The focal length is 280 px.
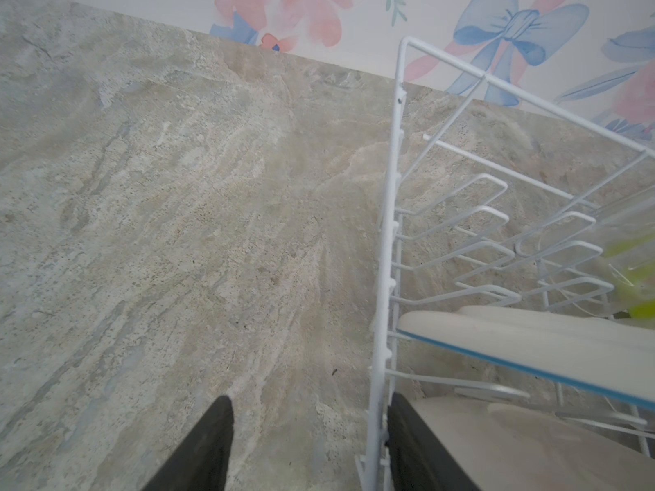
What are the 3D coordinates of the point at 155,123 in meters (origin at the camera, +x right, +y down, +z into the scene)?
(-0.150, -0.099, 0.231)

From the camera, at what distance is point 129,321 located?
17.2cm

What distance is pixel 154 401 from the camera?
0.162 metres

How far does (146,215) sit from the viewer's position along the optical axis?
0.660ft

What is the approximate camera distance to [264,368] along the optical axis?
0.190 metres

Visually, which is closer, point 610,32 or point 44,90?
point 44,90

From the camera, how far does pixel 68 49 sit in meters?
0.230

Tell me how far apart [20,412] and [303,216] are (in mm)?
213

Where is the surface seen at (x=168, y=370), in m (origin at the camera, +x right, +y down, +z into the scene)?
(-0.104, 0.076, 0.170)

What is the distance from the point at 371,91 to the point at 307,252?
0.690 feet

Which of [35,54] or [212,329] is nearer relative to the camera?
[212,329]

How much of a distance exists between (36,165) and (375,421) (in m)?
0.273

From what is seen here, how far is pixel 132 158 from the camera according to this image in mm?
213

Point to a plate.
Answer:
[519, 340]

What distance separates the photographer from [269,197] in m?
0.239

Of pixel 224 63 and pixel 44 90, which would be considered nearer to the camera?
pixel 44 90

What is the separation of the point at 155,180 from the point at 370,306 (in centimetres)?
20.0

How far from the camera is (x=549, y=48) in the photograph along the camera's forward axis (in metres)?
0.355
